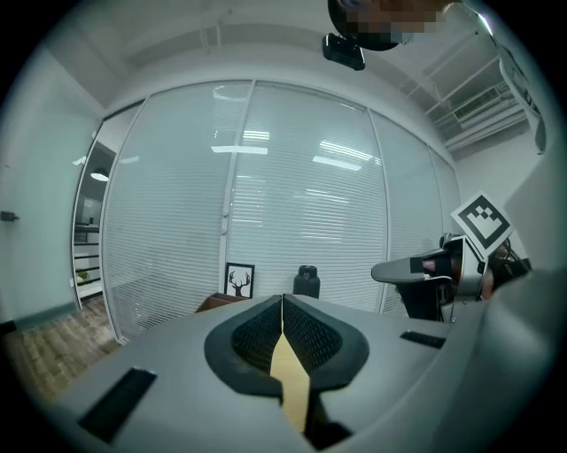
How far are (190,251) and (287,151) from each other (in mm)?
847

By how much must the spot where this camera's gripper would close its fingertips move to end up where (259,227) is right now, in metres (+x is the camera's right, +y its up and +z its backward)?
(-0.154, 0.051, -0.631)

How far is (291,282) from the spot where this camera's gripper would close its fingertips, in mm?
689

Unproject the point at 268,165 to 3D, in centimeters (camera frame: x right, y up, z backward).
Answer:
(-10.0, 38.4, -77.4)

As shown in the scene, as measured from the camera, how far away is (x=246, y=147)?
0.76m

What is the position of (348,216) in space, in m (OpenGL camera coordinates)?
(0.420, 0.073, -0.834)

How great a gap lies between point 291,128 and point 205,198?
0.74 meters

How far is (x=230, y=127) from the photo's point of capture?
750 mm

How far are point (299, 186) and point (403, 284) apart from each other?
2.429 ft

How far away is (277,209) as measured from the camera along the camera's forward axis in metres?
0.77

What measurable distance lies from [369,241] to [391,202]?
0.39 m

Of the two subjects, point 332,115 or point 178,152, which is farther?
point 332,115

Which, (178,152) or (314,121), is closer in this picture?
(178,152)

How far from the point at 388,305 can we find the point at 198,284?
53.36 inches

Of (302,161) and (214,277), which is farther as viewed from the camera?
(302,161)

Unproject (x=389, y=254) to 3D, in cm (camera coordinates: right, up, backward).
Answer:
(75.8, -19.7, -82.0)

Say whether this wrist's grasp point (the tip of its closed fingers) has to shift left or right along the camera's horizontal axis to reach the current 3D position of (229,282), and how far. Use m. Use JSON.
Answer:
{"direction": "left", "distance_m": 0.301}

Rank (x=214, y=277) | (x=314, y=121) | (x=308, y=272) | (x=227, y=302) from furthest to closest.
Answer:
(x=314, y=121), (x=214, y=277), (x=308, y=272), (x=227, y=302)

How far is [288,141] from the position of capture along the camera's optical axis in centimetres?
80.6

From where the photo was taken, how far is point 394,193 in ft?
2.96

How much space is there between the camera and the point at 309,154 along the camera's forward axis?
32.35 inches

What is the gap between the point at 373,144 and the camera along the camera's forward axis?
3.039ft

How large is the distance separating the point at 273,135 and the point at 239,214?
575mm

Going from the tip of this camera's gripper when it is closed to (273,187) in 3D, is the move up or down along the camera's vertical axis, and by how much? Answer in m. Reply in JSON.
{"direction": "up", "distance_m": 0.292}

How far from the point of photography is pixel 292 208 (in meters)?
0.78

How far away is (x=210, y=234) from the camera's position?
0.69m

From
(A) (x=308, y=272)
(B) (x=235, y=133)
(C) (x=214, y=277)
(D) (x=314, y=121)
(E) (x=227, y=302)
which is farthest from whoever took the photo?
(D) (x=314, y=121)
